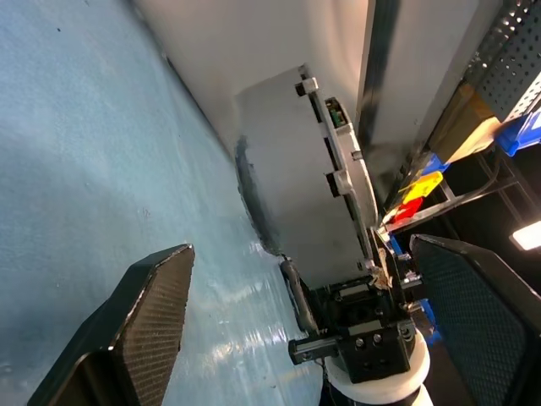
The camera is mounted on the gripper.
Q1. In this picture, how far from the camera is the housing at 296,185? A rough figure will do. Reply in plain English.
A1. I'd say 10 centimetres.

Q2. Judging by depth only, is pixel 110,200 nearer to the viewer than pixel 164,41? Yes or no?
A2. yes

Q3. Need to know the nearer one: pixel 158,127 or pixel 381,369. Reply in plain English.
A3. That would be pixel 381,369.

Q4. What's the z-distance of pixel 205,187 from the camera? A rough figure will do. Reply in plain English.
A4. Close to 47 centimetres.

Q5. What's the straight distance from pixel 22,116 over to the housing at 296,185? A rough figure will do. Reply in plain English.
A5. Just about 15 centimetres.

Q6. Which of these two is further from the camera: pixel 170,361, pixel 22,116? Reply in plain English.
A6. Pixel 22,116 is farther.

